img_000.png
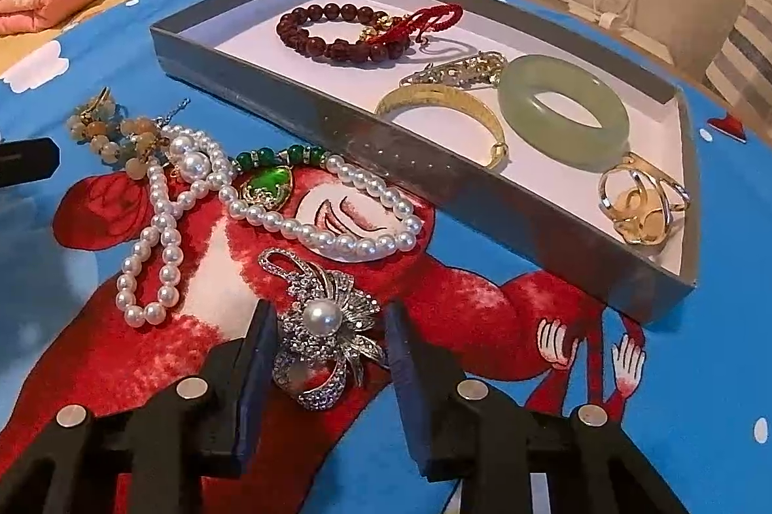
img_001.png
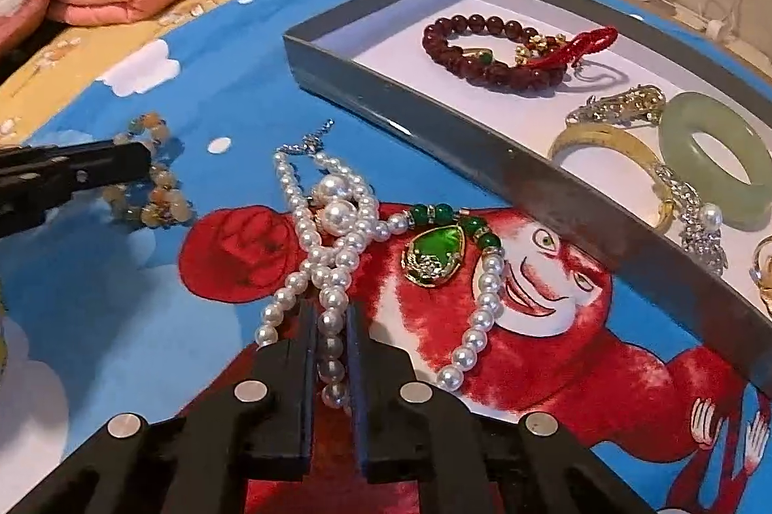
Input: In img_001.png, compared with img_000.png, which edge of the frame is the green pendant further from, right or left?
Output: left
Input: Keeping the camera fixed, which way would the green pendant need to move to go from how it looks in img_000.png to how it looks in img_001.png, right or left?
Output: right
